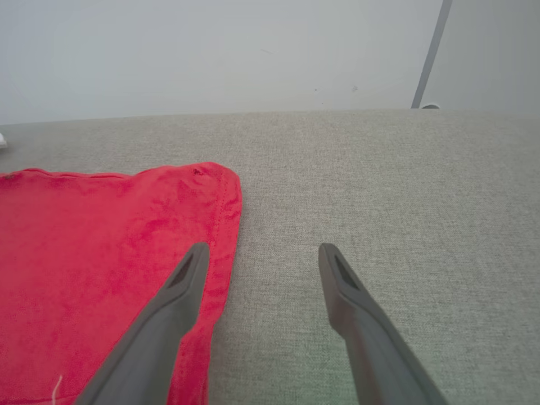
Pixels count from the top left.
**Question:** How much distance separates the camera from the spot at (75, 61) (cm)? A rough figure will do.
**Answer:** 44cm

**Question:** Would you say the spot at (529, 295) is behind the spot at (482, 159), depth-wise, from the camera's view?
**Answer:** No

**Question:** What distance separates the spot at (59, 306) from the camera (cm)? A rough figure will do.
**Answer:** 16cm

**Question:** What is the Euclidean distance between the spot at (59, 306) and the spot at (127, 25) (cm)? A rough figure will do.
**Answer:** 42cm

